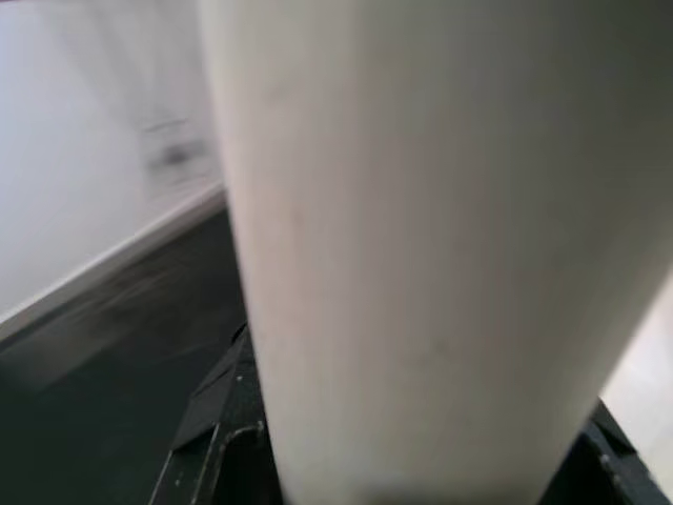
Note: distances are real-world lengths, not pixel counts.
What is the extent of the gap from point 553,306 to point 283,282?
0.111 feet

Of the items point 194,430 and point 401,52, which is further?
point 194,430

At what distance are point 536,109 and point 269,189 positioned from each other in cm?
3.1

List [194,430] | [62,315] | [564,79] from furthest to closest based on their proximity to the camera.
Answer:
[62,315] > [194,430] > [564,79]

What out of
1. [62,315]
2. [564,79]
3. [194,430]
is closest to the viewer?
[564,79]

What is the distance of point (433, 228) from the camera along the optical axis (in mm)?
48

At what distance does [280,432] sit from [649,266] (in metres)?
0.05

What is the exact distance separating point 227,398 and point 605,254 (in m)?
0.06

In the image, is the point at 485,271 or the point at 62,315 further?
the point at 62,315

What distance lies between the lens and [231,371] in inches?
2.80

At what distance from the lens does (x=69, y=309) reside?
0.28 m

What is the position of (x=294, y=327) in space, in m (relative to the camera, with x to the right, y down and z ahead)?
(-0.006, 0.011, 0.058)

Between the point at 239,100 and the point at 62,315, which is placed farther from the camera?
the point at 62,315

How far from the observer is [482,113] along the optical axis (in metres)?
0.04

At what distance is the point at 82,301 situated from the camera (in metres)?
0.29

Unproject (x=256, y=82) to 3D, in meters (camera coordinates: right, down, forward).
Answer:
(-0.009, -0.018, 0.047)

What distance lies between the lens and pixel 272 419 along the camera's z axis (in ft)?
0.20

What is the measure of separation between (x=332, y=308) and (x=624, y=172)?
0.04 meters

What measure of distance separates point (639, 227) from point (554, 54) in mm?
23

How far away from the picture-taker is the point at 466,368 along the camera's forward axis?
55 millimetres

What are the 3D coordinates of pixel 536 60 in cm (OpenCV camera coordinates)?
(1.9, -1.8, 4.0)

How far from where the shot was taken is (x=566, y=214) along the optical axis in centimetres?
4.7

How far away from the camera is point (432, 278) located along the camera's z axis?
0.05m
